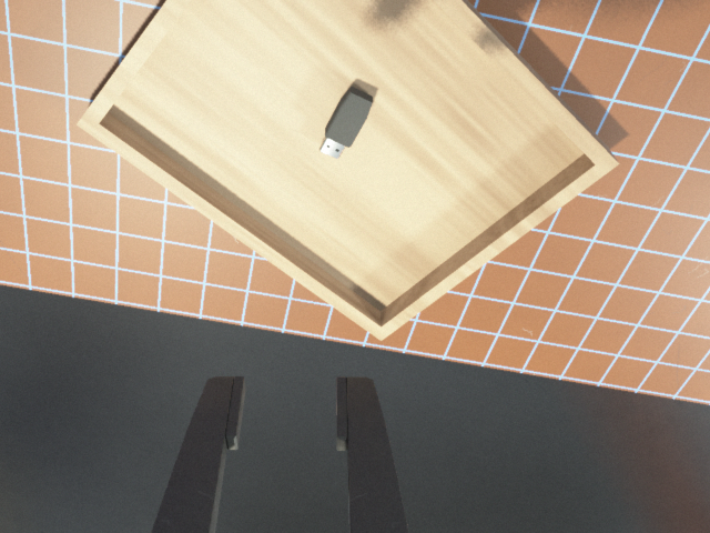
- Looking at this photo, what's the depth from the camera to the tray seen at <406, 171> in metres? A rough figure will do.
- 0.26 meters
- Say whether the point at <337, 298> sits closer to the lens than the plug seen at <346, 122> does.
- no
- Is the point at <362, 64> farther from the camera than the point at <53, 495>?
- no
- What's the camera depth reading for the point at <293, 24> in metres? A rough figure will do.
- 0.22 meters
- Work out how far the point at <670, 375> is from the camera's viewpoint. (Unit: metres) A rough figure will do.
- 0.33 meters
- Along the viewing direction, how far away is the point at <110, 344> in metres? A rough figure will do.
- 0.31 meters
